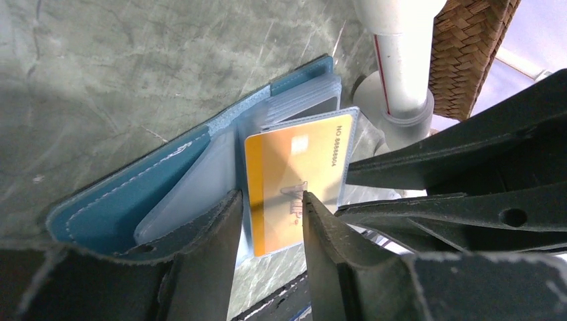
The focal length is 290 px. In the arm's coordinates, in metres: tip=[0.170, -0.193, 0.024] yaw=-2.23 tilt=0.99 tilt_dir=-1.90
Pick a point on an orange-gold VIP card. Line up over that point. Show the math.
Orange-gold VIP card: pixel (296, 154)
Spot straight below the gripper: (270, 196)
Error right in the picture ≈ 0.010 m
Error up in the picture ≈ 0.024 m
Picture right, in the arm's axes = (cos(yaw), sin(yaw)) = (cos(-2.23), sin(-2.23)) = (-0.612, -0.790)
Picture up, in the arm's axes = (-sin(yaw), cos(yaw)) = (0.790, -0.612)
Move = error right × picture right + error up × picture up = 0.010 × (-0.612, -0.790) + 0.024 × (0.790, -0.612) = (0.013, -0.023) m
Goal = tip + move = (0.170, -0.193) + (0.013, -0.023) = (0.183, -0.216) m
Distance to move = √(0.013² + (-0.023)²) = 0.026 m
Lined up to begin with (within 0.02 m)? 0.026 ≥ 0.02, so no
